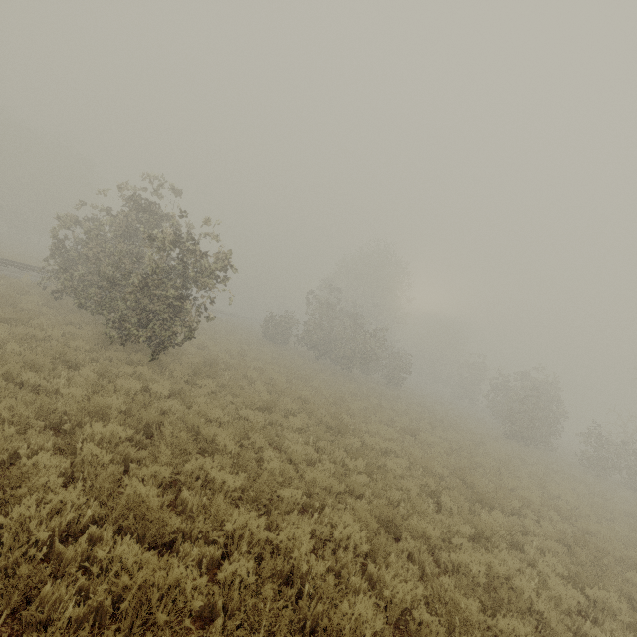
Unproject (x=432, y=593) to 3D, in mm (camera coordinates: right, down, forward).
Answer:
(1742, 4206, 4867)

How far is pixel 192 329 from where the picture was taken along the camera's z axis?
1153 centimetres

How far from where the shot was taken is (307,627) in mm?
3811

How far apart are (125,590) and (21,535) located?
1321mm

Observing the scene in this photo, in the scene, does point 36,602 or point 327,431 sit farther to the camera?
point 327,431

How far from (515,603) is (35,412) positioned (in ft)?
29.9

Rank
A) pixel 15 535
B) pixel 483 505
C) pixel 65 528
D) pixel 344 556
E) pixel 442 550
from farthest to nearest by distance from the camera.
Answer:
pixel 483 505
pixel 442 550
pixel 344 556
pixel 65 528
pixel 15 535

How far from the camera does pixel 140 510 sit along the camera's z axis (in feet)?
14.7

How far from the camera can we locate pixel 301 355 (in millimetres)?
31172

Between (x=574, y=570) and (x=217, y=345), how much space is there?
17171 millimetres

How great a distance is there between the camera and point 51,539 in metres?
3.80

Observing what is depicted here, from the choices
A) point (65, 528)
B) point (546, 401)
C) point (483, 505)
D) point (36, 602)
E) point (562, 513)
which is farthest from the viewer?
point (546, 401)

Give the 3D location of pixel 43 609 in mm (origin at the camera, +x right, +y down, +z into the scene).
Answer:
(-2584, 2733, 2990)

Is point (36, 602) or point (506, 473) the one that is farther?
point (506, 473)

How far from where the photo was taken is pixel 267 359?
20.6 metres

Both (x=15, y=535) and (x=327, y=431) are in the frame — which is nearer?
(x=15, y=535)

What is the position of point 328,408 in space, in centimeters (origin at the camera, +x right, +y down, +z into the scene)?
(42, 358, 1265)

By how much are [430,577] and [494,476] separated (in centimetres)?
1011

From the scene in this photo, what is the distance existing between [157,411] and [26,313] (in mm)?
7437

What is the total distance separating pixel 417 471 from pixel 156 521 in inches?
342

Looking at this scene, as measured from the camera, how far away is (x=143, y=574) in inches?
132

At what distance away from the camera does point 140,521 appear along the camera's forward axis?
4.35 meters

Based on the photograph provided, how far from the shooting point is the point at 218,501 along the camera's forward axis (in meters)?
4.85
